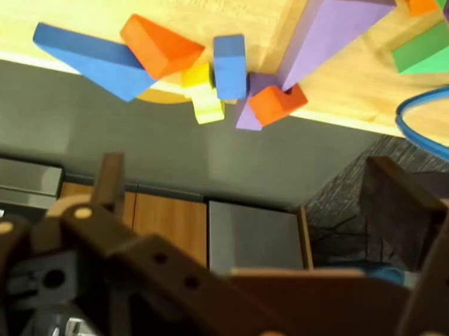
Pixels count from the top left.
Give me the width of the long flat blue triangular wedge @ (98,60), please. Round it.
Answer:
5 cm.
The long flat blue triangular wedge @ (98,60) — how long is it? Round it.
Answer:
15 cm.
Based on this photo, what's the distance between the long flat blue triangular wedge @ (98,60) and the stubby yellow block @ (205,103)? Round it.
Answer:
15 cm.
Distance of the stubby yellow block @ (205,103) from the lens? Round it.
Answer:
56 cm.
